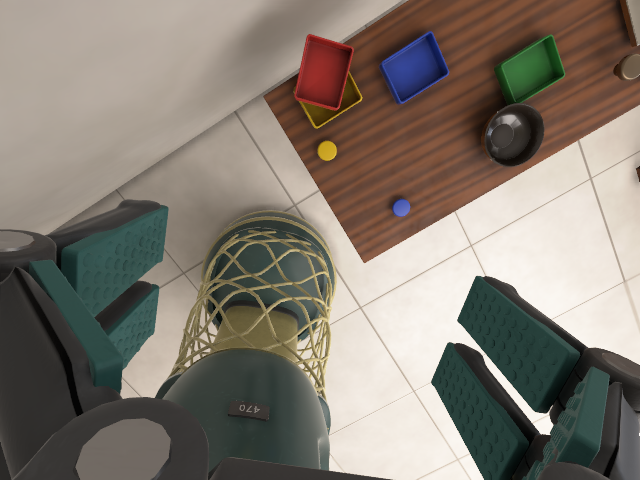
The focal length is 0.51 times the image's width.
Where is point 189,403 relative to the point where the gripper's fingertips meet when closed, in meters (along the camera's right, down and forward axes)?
(-0.203, 0.233, 0.400)

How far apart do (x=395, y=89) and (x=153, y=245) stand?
0.60 m

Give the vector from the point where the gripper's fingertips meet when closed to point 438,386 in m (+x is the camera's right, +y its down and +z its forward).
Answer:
(0.050, 0.035, 0.008)

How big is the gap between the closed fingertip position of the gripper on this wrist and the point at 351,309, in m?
1.55

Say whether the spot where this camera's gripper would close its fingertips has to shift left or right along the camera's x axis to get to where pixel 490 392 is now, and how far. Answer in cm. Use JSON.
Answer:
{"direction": "right", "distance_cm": 5.8}

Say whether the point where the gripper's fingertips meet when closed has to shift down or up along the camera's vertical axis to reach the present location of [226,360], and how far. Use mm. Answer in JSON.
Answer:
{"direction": "down", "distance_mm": 203}

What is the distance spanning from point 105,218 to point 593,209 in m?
1.99

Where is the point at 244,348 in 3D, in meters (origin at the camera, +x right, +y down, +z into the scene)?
(-0.154, 0.222, 0.685)

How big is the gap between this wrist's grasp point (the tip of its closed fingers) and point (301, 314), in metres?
1.29

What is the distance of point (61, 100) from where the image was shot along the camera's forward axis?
46.8 centimetres

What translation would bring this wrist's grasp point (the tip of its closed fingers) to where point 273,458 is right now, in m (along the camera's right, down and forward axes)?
(-0.060, 0.270, 0.324)

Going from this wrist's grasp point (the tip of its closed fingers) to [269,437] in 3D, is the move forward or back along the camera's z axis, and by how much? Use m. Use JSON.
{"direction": "forward", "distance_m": 0.351}

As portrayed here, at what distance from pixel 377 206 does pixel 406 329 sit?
1192 millimetres

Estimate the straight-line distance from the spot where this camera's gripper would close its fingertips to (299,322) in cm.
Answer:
131.2

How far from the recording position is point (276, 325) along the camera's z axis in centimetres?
124.2

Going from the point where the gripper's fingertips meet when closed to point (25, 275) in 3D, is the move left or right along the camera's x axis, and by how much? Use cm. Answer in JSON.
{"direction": "left", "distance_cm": 4.9}

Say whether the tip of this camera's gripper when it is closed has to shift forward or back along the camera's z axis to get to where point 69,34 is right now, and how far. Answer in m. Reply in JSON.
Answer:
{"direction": "forward", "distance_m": 0.225}

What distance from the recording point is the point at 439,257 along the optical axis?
1.59 meters

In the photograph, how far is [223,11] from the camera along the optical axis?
0.51 metres

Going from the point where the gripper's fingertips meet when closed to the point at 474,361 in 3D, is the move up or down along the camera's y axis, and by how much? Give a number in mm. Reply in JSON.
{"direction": "down", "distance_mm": 21}
